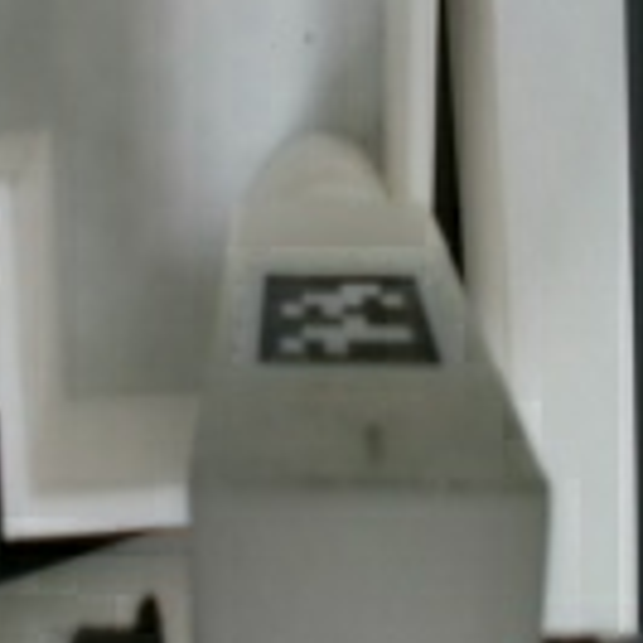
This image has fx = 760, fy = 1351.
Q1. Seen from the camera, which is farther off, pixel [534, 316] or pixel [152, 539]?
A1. pixel [152, 539]

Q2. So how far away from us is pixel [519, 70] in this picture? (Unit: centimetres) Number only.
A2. 12.3

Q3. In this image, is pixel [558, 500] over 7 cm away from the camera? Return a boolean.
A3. True

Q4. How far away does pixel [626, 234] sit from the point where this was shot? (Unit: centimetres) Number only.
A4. 12.9

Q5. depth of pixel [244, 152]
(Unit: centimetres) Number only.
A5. 14.8

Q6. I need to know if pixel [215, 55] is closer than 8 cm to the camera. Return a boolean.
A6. False

